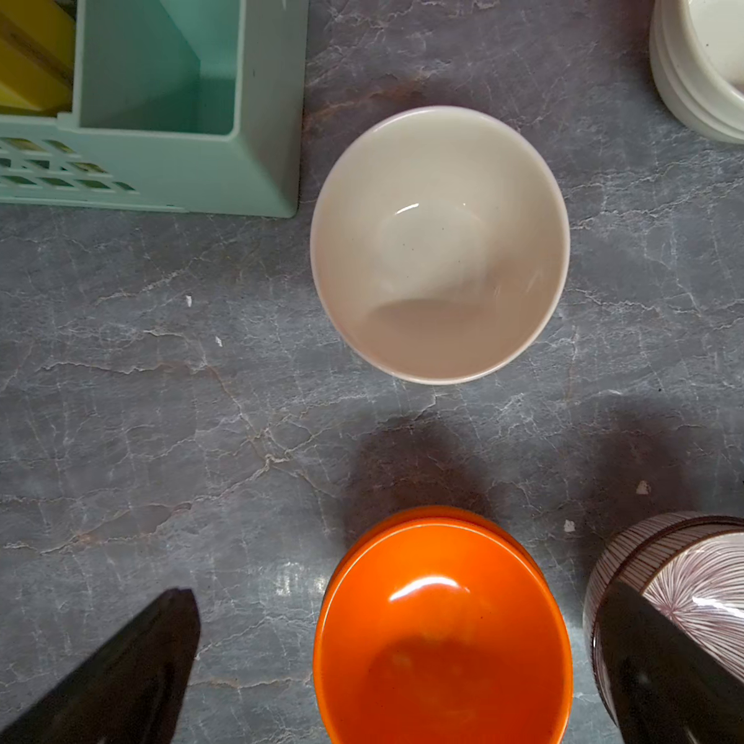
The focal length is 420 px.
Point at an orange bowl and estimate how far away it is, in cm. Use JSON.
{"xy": [439, 642], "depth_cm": 22.5}
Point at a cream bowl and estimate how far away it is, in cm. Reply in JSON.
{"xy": [439, 230], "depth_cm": 23.6}
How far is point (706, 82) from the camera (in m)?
0.19
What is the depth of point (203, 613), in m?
0.25
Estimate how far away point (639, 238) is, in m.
0.24
